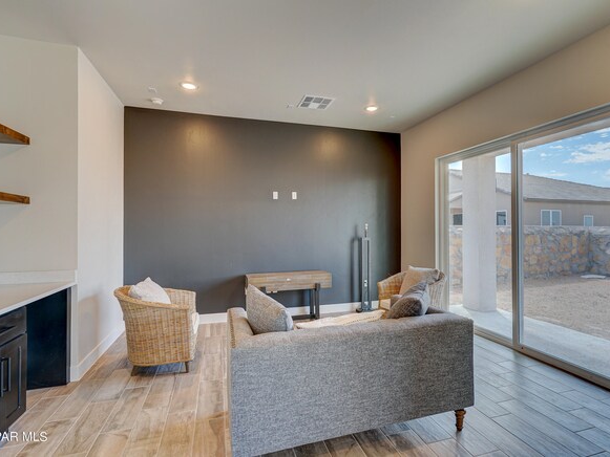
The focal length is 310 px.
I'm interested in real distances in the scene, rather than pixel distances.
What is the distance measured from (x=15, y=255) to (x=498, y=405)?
403cm

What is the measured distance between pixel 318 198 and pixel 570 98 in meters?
3.09

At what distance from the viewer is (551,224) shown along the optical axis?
122 inches

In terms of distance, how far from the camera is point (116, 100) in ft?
12.4

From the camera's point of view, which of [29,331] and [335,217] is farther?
[335,217]

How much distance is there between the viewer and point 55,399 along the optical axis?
245 cm

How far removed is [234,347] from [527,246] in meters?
3.21

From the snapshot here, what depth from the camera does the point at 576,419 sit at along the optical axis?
82.3 inches

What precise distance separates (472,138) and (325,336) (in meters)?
3.27

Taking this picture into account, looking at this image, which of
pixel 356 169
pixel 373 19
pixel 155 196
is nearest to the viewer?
pixel 373 19

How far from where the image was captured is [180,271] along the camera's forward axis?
168 inches

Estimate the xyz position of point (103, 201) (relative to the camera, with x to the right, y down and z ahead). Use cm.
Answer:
(-217, -29, 339)

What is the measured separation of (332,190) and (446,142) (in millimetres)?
1751

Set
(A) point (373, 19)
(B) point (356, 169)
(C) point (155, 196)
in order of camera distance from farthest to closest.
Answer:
(B) point (356, 169)
(C) point (155, 196)
(A) point (373, 19)

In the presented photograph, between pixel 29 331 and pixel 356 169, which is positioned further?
pixel 356 169

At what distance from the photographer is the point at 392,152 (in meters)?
5.21

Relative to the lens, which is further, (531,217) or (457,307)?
(457,307)

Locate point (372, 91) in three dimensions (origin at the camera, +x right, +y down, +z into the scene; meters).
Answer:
(0.79, -1.60, 3.62)

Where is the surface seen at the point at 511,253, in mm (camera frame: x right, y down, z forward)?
(2256, 269, 3351)

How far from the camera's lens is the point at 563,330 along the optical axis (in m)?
2.95

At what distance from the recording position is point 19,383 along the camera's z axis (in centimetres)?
207

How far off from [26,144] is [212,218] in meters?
2.12

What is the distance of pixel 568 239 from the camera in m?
2.99
